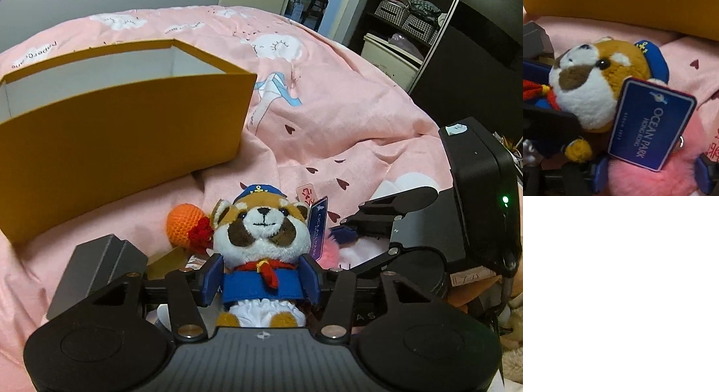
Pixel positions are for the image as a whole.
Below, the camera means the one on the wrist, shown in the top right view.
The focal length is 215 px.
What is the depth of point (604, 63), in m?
0.106
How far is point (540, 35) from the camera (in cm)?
16.7
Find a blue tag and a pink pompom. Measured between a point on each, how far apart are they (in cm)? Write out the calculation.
Blue tag: pixel (650, 124), depth: about 9.5 cm
Pink pompom: pixel (650, 183), depth: about 10.2 cm
Offset in the image plane: about 3.1 cm
Depth offset = 10.2 - 9.5 = 0.7 cm
Total distance = sqrt(offset in the image plane^2 + depth offset^2) = sqrt(3.1^2 + 0.7^2) = 3.2 cm
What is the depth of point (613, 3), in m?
0.236
